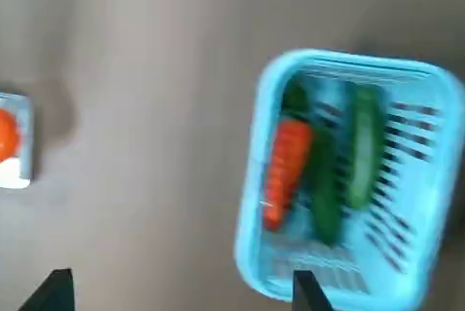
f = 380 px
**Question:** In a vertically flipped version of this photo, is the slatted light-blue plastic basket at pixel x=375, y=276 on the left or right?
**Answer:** Right

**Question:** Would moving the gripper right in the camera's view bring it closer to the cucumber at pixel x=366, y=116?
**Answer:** Yes

